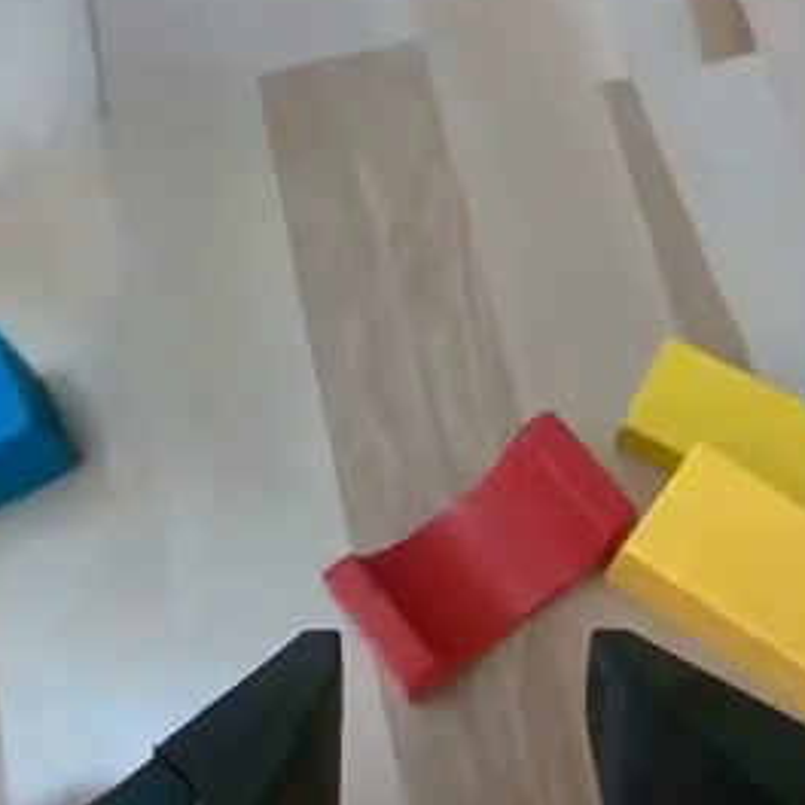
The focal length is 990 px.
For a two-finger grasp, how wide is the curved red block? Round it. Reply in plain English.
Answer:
3 centimetres or so.
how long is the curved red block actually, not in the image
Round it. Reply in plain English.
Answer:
Looks like 6 centimetres.
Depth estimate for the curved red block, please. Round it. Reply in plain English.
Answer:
Around 22 centimetres.
